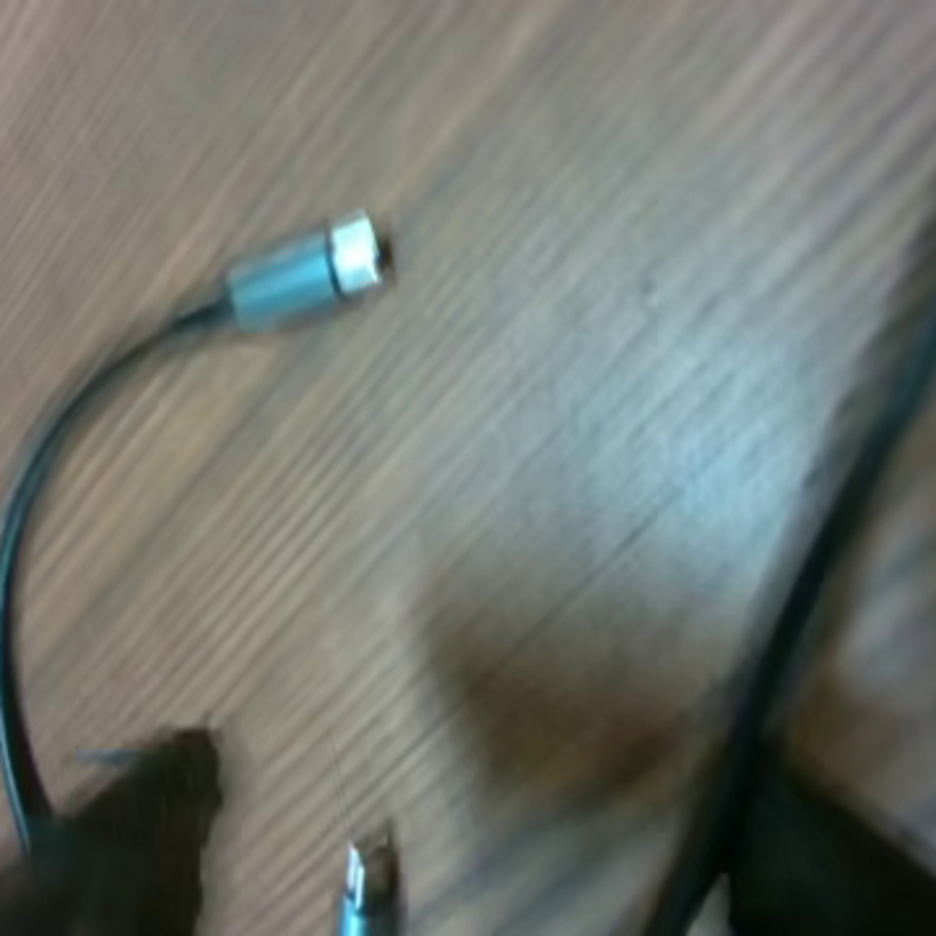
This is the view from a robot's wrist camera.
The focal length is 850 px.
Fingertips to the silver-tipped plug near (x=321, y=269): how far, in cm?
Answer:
Around 8.7 centimeters to the silver-tipped plug near (x=321, y=269).
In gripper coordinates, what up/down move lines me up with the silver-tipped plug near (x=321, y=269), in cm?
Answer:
Go 4.2 centimeters up.
